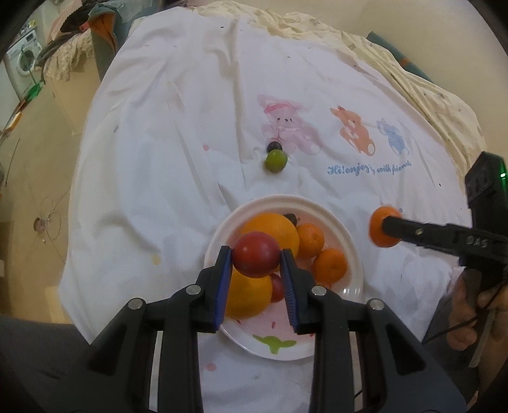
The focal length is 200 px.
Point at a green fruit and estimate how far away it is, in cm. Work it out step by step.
Position in the image: (276, 161)
Edges: (267, 169), (284, 152)
Size in the image = √((284 − 267)² + (169 − 152)²) = 24 px
Physical size ≈ 3.4 cm
Distance from the camera = focal length × physical size ÷ size in the image = 200 × 3.4 ÷ 24 = 28.3 cm
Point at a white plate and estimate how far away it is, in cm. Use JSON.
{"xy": [270, 326], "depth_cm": 18.9}
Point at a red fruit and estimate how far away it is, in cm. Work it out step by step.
Position in the image: (256, 251)
Edges: (256, 231), (256, 277)
Size in the image = 277 − 231 = 46 px
Physical size ≈ 2.8 cm
Distance from the camera = focal length × physical size ÷ size in the image = 200 × 2.8 ÷ 46 = 12.2 cm
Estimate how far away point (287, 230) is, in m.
0.191
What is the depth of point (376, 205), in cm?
29.0
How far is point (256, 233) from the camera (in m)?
0.121
